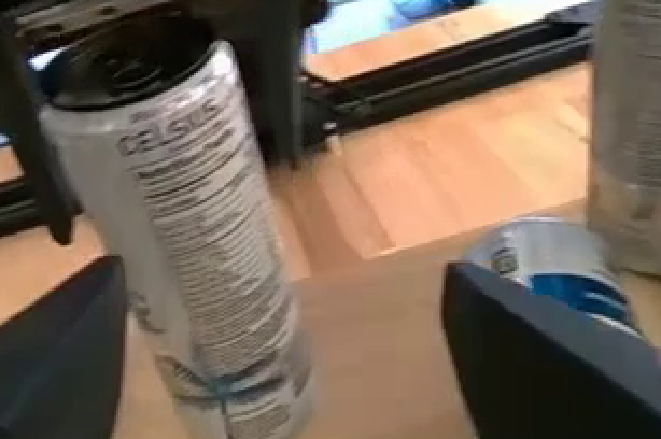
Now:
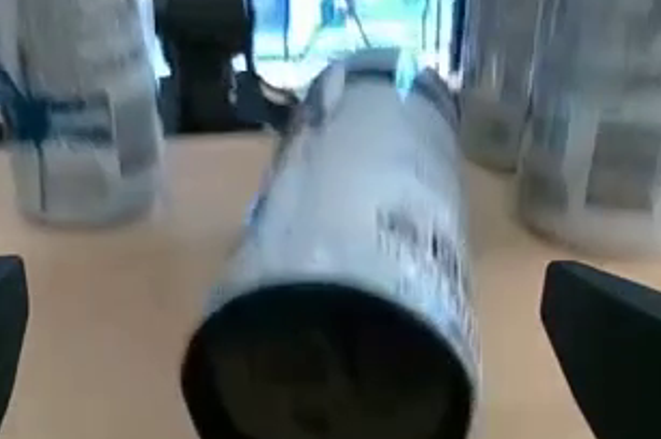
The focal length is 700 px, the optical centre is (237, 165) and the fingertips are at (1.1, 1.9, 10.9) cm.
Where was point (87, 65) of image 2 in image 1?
[254, 336]
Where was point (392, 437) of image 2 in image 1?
out of view
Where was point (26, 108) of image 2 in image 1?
[206, 384]
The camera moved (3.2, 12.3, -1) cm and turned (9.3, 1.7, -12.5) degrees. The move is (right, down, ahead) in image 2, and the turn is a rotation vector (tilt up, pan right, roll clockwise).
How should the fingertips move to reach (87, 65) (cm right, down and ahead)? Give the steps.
In image 1: (254, 336)
Lens distortion: small
Corrected for the turn = (254, 336) rotated by (-9.3, -1.7, 12.5) degrees = (181, 459)
Disparity in y = 459 − 65 = 394 px
Pixels from centre = 459 − 165 = 294 px
Depth = (focal length × move down − pixels from centre × move ahead) / disparity = (700 × 12.3 − 294 × (-1)) / 394 = (8610 − (-294)) / 394 = 8904 / 394 = 22.6 cm
Right of the camera = (x − centre x) × depth / focal length = (87 − 237) × 22.6 / 700 = -4.8 cm
Down from the camera = (y − centre y) × depth / focal length = (65 − 165) × 22.6 / 700 = -3.2 cm
From the fingertips = (right, down, depth) − fingertips = (-4.8, -3.2, 22.6) − (1.1, 1.9, 10.9) = (-5.9, -5.1, 11.7) cm
Would the fingertips close on that exact spot? no
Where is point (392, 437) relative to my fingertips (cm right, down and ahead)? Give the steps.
In image 1: out of view, so can't triangulate
Depth ≈ 13.4 cm
Right of the camera = (x − centre x) × depth / focal length = (392 − 237) × 13.4 / 700 = 3.0 cm
Down from the camera = (y − centre y) × depth / focal length = (437 − 165) × 13.4 / 700 = 5.2 cm
From the fingertips = (right, down, depth) − fingertips = (3.0, 5.2, 13.4) − (1.1, 1.9, 10.9) = (1.9, 3.3, 2.5) cm
Would the fingertips close on that exact spot? no
